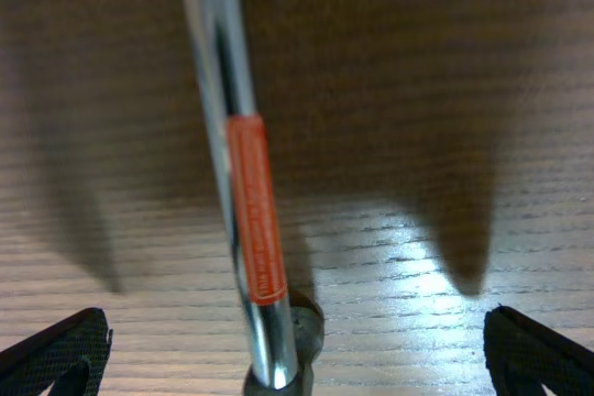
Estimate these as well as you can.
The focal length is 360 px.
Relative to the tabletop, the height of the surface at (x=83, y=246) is 0cm.
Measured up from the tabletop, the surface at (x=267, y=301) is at 3cm.
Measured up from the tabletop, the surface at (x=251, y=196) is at 3cm.
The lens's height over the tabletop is 8cm.
